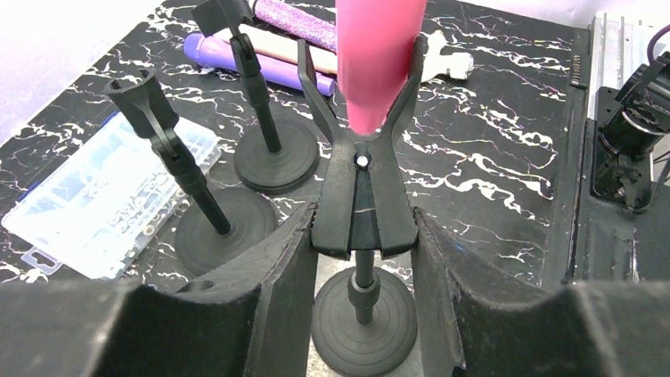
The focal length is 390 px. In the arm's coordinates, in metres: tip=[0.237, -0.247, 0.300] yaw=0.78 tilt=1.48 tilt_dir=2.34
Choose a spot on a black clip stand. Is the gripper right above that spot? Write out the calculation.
Black clip stand: pixel (224, 225)
Spot straight below the gripper: (364, 212)
Error right in the image ~ -0.150 m
Error up in the image ~ 0.112 m (measured parallel to the ground, though from here the point appears below the landing spot)
Image right, in the arm's axes = (cos(yaw), sin(yaw)) = (cos(0.78), sin(0.78)) = (0.711, 0.703)
Image up, in the arm's axes = (-sin(yaw), cos(yaw)) = (-0.703, 0.711)
Move = error right * image right + error up * image up = -0.150 * (0.711, 0.703) + 0.112 * (-0.703, 0.711) = (-0.185, -0.026) m
Goal = tip + move = (0.237, -0.247) + (-0.185, -0.026) = (0.052, -0.273) m
Distance to move = sqrt((-0.185)**2 + (-0.026)**2) = 0.187 m
Lined up (within 0.02 m)? 0.187 >= 0.02, so no
